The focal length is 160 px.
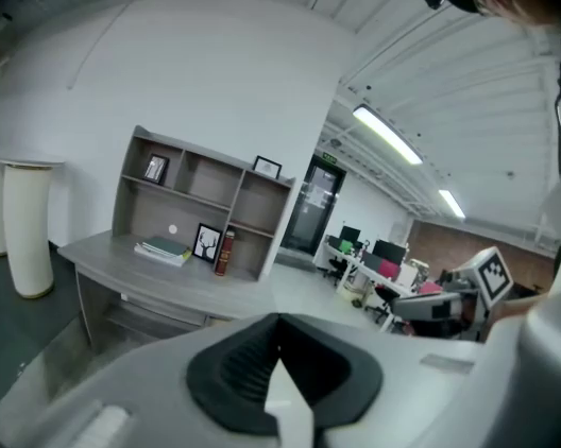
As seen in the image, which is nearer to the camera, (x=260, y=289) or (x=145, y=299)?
(x=145, y=299)

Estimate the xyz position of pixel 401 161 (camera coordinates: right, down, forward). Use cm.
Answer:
(258.3, -136.3, 291.9)

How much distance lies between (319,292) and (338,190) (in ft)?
8.778

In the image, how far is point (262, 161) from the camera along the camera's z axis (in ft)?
2.933

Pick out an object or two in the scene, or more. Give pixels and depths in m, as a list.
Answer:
- desk [170, 279]: 0.575 m

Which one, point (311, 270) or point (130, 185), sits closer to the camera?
point (130, 185)

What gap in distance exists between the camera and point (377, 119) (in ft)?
5.023

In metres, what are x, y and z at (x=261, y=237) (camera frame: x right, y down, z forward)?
(-0.116, 0.083, 0.988)

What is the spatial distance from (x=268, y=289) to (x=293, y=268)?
10.400ft

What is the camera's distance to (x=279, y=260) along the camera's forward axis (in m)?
3.837

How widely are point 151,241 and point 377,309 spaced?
12.005 feet

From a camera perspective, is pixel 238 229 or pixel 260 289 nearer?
pixel 260 289

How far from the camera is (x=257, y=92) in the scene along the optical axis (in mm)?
830

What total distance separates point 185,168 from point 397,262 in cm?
287.0

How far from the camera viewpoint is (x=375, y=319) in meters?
2.488

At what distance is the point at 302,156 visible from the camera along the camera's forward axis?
970 millimetres

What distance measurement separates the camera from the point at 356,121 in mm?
2385

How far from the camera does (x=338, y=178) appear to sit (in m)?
4.249
